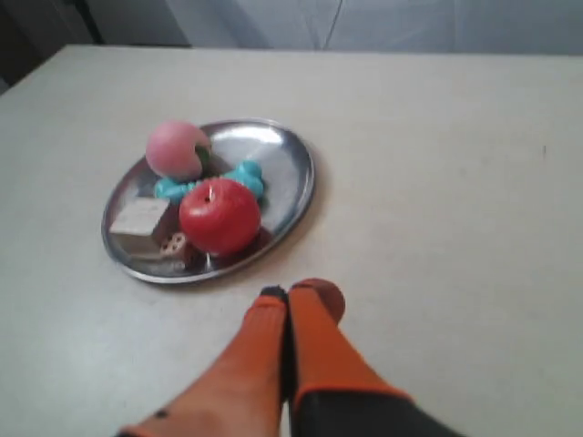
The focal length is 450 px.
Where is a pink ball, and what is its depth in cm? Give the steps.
Position in the image: (170, 157)
Opposite edges: (168, 176), (186, 122)
Size in pixels = sqrt((186 - 168)^2 + (176 - 122)^2) = 57 px
True size: about 7.0 cm
Depth = focal length * true size / size in pixels = 450 * 7.0 / 57 = 55.3 cm
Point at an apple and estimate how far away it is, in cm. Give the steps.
Position in the image: (219, 214)
Opposite edges: (202, 181), (236, 251)
Size in pixels = sqrt((236 - 202)^2 + (251 - 181)^2) = 78 px
True size: about 7.8 cm
Depth = focal length * true size / size in pixels = 450 * 7.8 / 78 = 45.0 cm
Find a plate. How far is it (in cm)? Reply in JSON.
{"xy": [264, 141], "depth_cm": 59.0}
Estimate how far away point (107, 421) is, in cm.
38.1
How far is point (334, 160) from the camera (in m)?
0.541
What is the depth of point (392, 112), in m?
0.580
